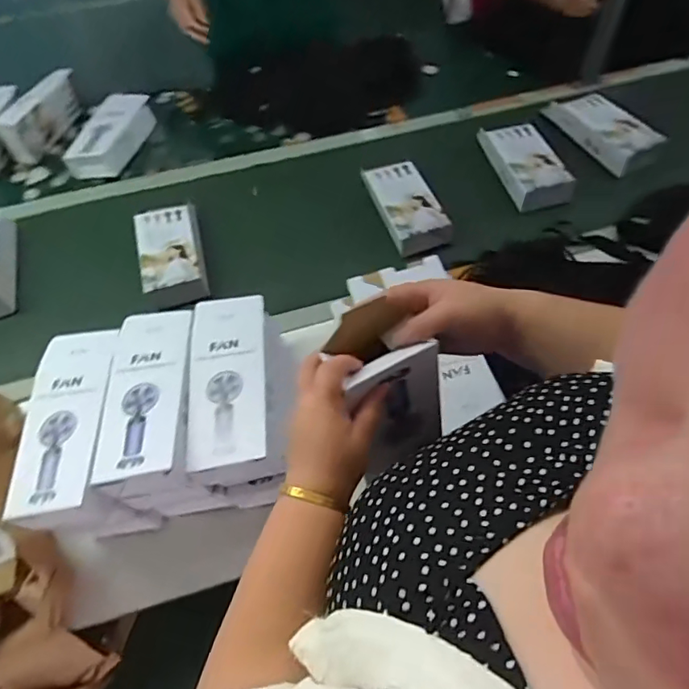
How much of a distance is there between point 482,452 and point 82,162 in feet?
3.29

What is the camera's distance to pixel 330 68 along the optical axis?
1.23m

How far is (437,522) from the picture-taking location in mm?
307

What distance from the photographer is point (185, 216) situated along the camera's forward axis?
927 mm

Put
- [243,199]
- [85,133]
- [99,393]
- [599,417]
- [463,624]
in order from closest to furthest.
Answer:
[463,624]
[599,417]
[99,393]
[85,133]
[243,199]

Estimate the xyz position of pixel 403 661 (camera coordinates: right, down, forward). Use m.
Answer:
(0.026, 0.140, 0.233)

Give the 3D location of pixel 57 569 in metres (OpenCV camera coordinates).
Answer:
(-0.351, 0.275, 0.645)

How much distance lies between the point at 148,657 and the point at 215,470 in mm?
765

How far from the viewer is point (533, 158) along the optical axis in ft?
3.20

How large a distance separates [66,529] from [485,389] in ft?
1.85

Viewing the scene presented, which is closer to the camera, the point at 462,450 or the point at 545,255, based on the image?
the point at 462,450

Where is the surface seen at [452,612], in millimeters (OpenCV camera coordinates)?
(52, 129, 252)

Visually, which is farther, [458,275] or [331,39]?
[331,39]

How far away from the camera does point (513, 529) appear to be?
283 mm

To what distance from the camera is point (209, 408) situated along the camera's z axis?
2.050 feet

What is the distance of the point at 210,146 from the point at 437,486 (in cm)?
93.7

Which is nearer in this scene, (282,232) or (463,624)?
(463,624)

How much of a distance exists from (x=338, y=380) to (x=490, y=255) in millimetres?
531

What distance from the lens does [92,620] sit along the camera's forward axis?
0.66 metres

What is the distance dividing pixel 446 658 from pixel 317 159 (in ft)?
3.47

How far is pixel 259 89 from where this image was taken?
1378 millimetres

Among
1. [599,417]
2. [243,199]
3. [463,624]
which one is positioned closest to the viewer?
[463,624]

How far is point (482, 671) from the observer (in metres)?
0.21
